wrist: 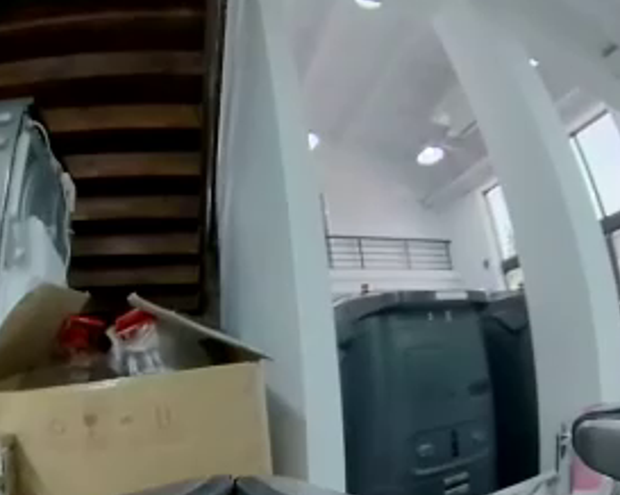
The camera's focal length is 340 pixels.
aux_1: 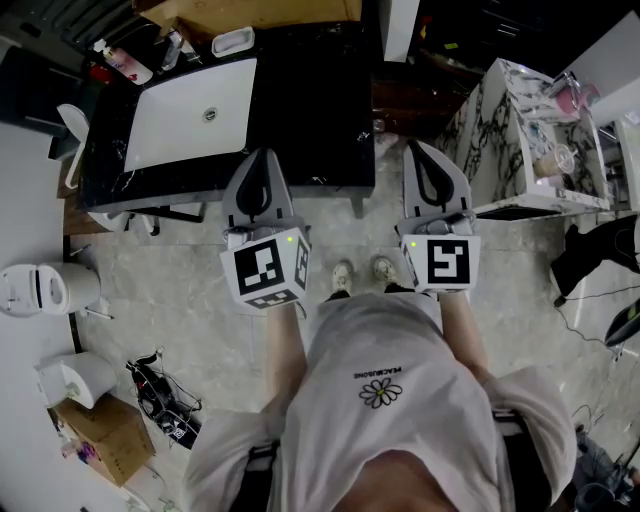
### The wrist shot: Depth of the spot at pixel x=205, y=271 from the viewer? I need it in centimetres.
235

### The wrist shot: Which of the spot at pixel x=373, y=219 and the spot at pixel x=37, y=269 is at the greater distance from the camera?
spot at pixel x=373, y=219

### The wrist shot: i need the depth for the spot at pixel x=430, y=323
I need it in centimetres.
107

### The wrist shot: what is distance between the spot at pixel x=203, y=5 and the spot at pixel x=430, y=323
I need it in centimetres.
163

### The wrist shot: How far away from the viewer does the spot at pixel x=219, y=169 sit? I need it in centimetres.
213

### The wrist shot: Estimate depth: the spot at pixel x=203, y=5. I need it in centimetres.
142

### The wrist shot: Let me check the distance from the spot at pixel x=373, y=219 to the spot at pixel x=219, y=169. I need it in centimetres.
424

